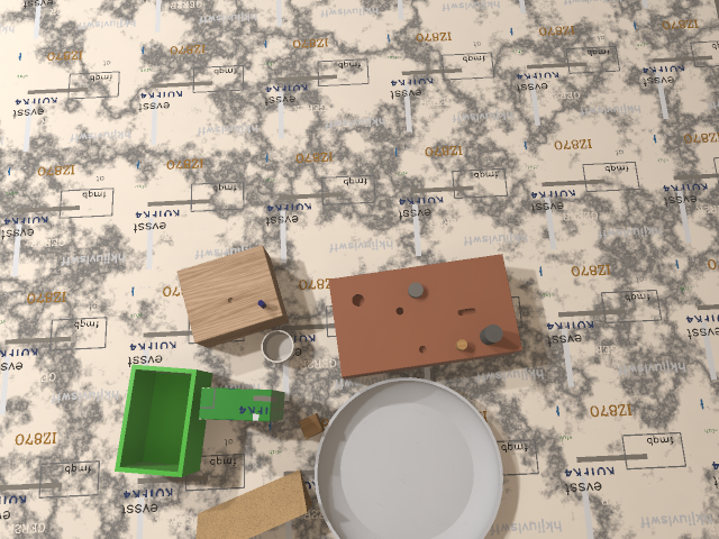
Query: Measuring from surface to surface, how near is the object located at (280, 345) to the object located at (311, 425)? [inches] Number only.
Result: 2.7
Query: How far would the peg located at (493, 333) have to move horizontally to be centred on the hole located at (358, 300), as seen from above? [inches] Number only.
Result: 5.9
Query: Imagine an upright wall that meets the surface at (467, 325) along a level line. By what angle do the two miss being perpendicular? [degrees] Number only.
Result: 0
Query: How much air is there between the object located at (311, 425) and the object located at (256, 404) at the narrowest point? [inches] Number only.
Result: 0.8
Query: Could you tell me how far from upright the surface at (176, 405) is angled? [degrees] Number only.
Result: 90
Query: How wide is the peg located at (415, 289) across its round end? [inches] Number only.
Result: 0.7
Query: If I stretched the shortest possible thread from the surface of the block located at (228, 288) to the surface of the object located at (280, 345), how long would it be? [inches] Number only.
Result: 0.3
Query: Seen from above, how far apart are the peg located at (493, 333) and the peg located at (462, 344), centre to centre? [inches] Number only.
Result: 1.3
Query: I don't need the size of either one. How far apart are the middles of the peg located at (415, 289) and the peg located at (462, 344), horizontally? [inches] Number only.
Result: 3.1
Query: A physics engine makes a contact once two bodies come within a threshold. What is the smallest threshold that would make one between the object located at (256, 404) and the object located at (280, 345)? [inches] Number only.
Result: 1.3
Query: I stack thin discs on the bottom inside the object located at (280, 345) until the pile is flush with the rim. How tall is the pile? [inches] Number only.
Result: 0.8
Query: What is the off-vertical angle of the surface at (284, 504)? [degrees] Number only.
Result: 34
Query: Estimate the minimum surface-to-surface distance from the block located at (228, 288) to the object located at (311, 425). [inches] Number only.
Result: 4.5
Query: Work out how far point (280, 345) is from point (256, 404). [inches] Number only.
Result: 4.5
